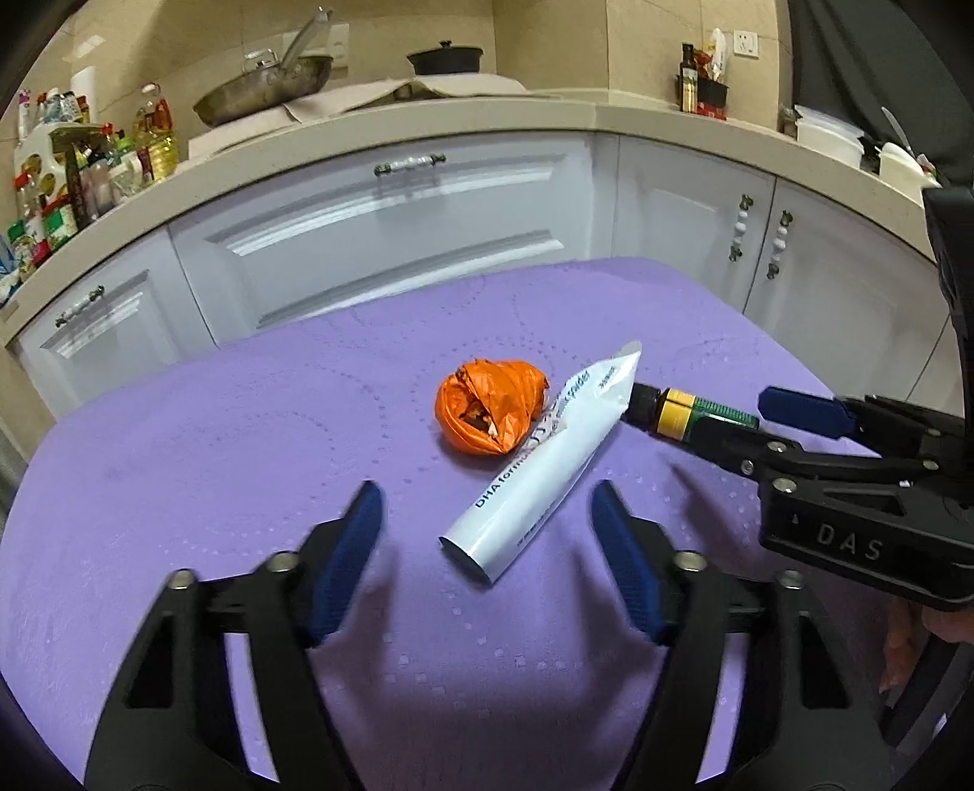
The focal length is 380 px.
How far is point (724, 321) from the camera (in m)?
0.26
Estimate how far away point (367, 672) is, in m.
0.10
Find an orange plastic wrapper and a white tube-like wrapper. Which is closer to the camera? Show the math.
Orange plastic wrapper: pixel (488, 404), depth ≈ 15.9 cm
White tube-like wrapper: pixel (509, 515), depth ≈ 12.6 cm
Depths: 12.6 < 15.9
Closer: white tube-like wrapper
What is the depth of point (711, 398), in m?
0.19
